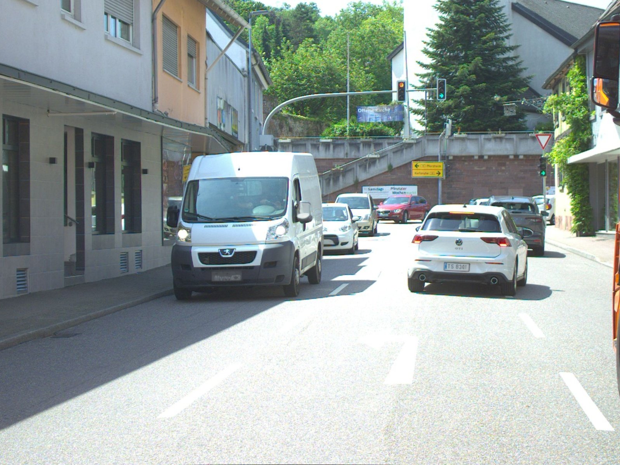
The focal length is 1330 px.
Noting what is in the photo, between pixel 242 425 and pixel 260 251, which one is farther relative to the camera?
pixel 260 251

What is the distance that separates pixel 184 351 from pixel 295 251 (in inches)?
298

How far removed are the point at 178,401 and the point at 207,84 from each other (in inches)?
1010

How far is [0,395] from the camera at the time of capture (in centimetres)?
1120

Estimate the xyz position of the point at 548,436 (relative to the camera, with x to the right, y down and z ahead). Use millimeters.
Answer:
(1573, 1334, 8789)

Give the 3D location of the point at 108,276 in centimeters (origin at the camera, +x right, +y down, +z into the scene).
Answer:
(-376, 81, 2473)

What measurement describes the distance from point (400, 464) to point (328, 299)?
13231mm

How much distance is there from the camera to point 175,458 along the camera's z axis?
810 cm

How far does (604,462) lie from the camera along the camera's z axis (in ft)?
26.2

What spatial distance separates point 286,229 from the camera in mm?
21564

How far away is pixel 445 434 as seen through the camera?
8682 millimetres

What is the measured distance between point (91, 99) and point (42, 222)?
8.43 feet

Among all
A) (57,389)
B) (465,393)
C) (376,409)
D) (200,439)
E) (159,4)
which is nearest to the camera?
(200,439)

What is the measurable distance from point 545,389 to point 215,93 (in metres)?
26.4

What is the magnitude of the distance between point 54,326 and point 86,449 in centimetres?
817

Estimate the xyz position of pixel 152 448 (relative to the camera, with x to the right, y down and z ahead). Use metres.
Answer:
(-1.00, 1.36, 8.41)

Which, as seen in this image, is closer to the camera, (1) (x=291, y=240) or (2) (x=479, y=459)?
(2) (x=479, y=459)

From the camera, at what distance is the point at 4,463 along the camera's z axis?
26.4 feet

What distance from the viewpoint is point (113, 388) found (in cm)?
1140

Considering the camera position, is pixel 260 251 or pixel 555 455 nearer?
pixel 555 455

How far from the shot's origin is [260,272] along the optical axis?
21.1 m

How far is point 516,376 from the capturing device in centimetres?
1180

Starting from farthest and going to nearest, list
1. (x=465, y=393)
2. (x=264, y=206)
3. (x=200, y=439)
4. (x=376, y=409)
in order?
1. (x=264, y=206)
2. (x=465, y=393)
3. (x=376, y=409)
4. (x=200, y=439)
